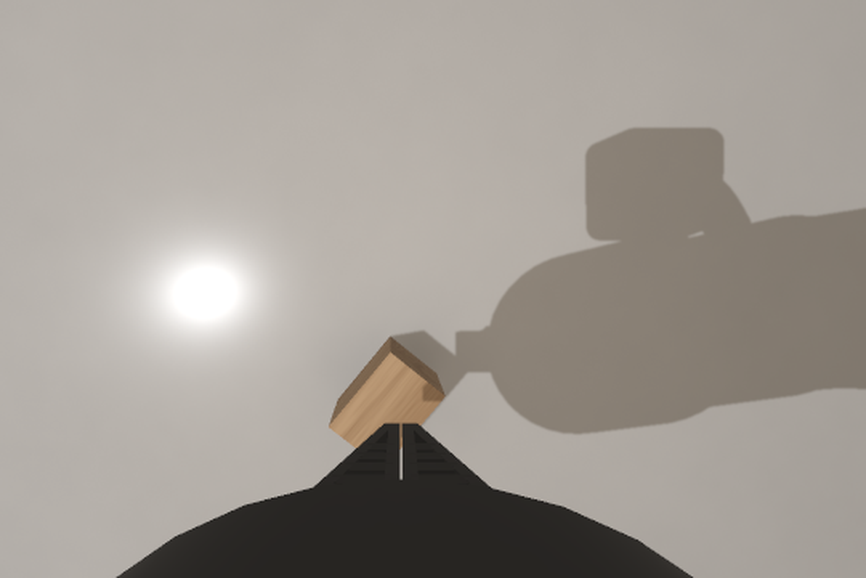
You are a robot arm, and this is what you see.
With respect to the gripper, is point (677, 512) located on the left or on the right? Right
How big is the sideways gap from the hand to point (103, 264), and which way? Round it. Left by 13 cm
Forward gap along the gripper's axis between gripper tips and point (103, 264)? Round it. 5 cm
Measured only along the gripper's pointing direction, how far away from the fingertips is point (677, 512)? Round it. 6 cm
